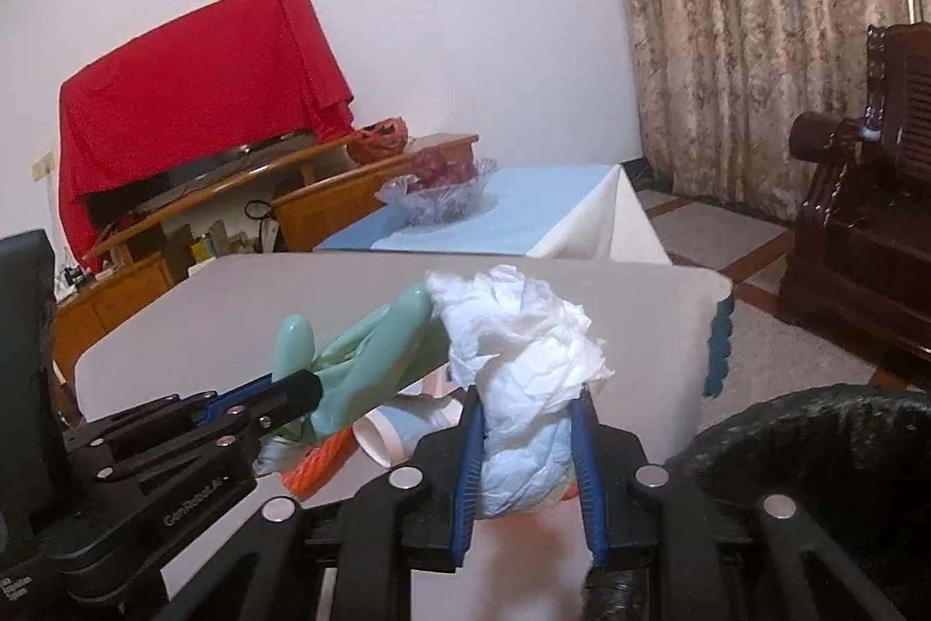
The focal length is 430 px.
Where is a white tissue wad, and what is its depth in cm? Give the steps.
Location: (520, 342)
Edges: (478, 391), (605, 363)
Size in the image = sqrt((605 - 478)^2 + (391 - 363)^2) = 130 px
True size ≈ 3.8 cm
Distance = focal length * true size / size in the image = 430 * 3.8 / 130 = 12.6 cm
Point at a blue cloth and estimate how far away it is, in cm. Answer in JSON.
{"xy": [524, 204], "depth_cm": 87.7}
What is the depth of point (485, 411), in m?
0.114
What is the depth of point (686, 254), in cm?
168.4
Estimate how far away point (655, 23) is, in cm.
204.5
